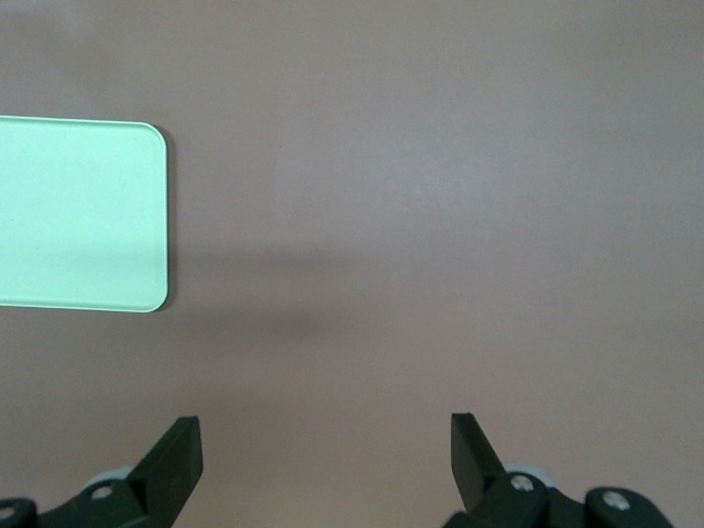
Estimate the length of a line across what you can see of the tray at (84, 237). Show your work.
Physical size ≈ 26.6 cm
Edge pixels: (84, 120), (84, 308)
Apparent size = 308 - 120 = 188 px
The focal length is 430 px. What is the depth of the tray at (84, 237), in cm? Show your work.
Distance from the camera = focal length · physical size / apparent size = 430 · 26.6 / 188 = 60.8 cm
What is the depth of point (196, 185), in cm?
59.3
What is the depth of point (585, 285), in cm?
60.4
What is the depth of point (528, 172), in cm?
58.4
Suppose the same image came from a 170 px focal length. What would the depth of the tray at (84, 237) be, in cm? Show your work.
Distance from the camera = focal length · physical size / apparent size = 170 · 26.6 / 188 = 24.1 cm
